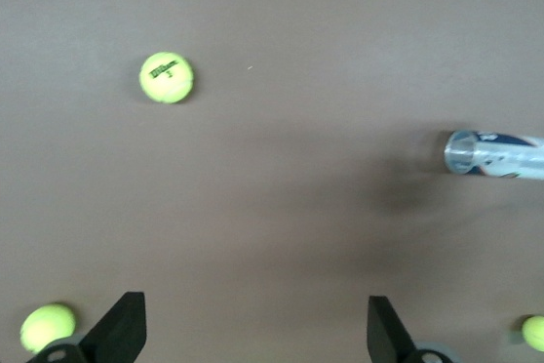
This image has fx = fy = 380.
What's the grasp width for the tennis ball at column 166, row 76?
Approx. 6.9 centimetres
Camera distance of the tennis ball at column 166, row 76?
Approx. 50.0 centimetres
